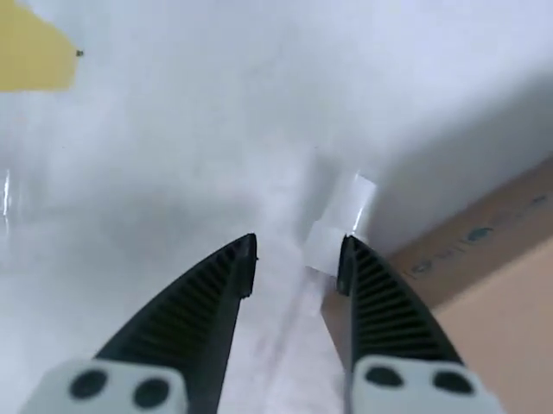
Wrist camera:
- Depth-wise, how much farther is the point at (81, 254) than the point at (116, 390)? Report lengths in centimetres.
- 8.3 centimeters.
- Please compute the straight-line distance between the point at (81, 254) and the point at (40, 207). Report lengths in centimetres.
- 2.4 centimeters.
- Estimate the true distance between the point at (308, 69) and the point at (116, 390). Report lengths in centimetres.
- 13.3 centimeters.
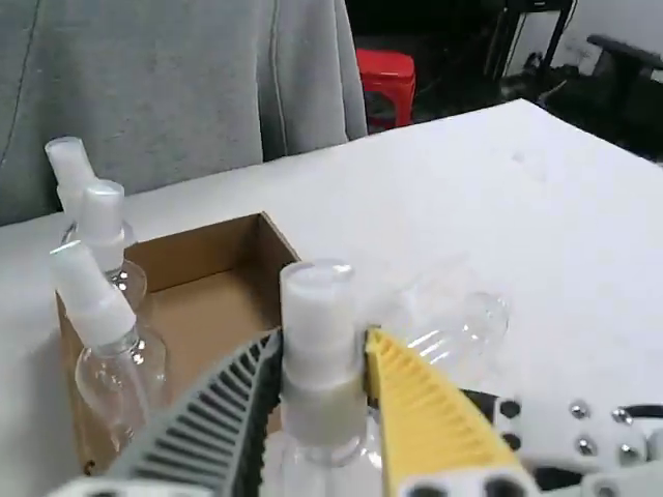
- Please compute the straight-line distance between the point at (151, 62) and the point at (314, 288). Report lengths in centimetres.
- 36.6 centimeters.
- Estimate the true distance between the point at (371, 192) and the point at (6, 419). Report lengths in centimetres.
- 35.8 centimeters.
